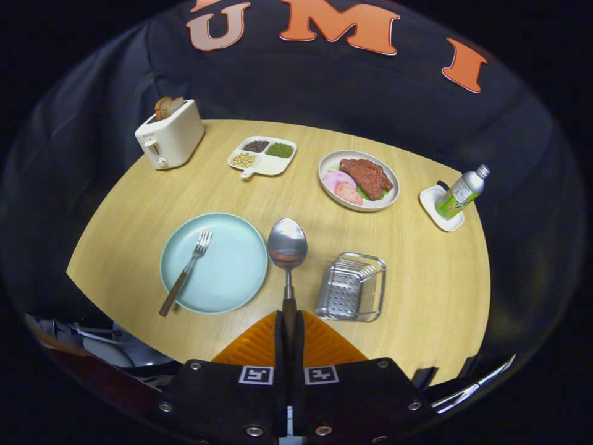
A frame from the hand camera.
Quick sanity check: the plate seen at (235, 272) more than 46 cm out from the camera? No
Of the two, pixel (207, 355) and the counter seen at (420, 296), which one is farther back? The counter seen at (420, 296)
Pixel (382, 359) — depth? 6 cm
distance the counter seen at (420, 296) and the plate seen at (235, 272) 36 cm
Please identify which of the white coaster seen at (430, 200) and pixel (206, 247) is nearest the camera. Pixel (206, 247)
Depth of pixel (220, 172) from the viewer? 48 cm
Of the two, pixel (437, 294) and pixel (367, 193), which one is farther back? Pixel (367, 193)
